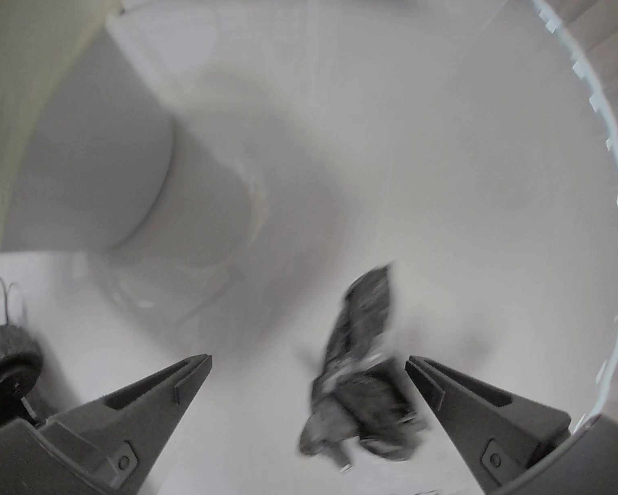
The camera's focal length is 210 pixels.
(1) how far away is the spot at x=114, y=277 from the camera in this shot
Answer in a sentence.
Solution: In this image, the depth of the spot at x=114, y=277 is roughly 6.5 inches.
(2) Camera distance of the spot at x=478, y=164? Answer in a sentence.
Solution: In this image, the depth of the spot at x=478, y=164 is roughly 7.3 inches.
(3) Depth to the spot at x=158, y=98, please. Answer in a sentence.
Solution: From the viewpoint of this photo, the spot at x=158, y=98 is 7.0 inches away.
(4) Say how far the spot at x=333, y=129 is from the spot at x=246, y=175. Answer in a sentence.
Solution: The estimated distance from the spot at x=246, y=175 to the spot at x=333, y=129 is 3.5 inches.
(5) Taking depth into account, what's the distance between the spot at x=226, y=237 and the spot at x=478, y=164? Answer in a sentence.
Solution: The estimated distance from the spot at x=478, y=164 to the spot at x=226, y=237 is 10.6 inches.
(6) I want to know how far the spot at x=329, y=320 is from the camera. Answer in a sentence.
Solution: Relative to the camera, the spot at x=329, y=320 sits at a depth of 6.8 inches.
(7) The spot at x=333, y=129 — depth? Answer in a sentence.
Solution: The spot at x=333, y=129 appears at a camera distance of 7.1 inches.
